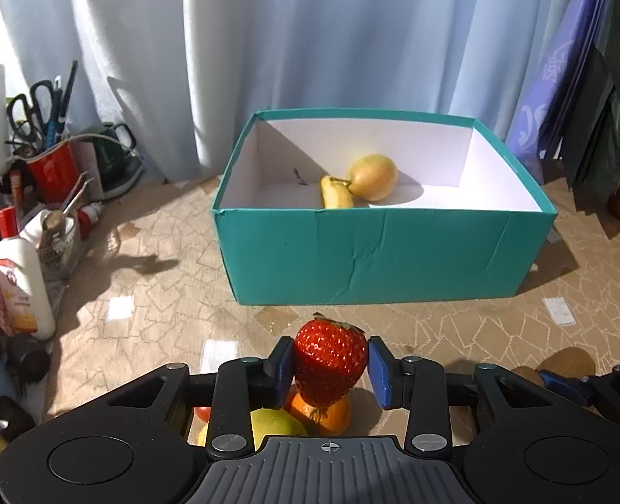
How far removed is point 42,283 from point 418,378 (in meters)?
0.383

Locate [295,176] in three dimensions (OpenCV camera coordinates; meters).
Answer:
(-0.020, -0.101, 0.450)

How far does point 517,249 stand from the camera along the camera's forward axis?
0.849 ft

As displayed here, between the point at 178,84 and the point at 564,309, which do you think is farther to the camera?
the point at 178,84

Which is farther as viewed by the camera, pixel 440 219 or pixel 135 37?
pixel 135 37

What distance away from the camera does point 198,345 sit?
28.3 centimetres

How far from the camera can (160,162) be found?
494 mm

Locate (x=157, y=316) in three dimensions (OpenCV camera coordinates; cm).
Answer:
(-15.1, 6.2, 30.7)

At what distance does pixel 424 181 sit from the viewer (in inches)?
17.60

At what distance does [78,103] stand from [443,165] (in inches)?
24.54

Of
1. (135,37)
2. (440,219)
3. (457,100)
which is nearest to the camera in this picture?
(440,219)

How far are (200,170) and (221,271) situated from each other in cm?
25.3

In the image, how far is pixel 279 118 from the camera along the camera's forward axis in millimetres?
393

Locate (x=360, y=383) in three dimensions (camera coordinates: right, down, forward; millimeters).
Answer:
(39, 104, 253)

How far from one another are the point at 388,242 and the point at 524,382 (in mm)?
183

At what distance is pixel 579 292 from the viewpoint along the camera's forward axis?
30.3cm

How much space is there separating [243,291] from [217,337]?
0.158 ft

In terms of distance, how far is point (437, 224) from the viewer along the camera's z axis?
0.794 ft

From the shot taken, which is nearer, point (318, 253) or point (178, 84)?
point (318, 253)

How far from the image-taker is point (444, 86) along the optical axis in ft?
1.807

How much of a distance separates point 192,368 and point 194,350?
19mm

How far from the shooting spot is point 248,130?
361mm

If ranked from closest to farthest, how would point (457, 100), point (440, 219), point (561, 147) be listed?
1. point (440, 219)
2. point (561, 147)
3. point (457, 100)
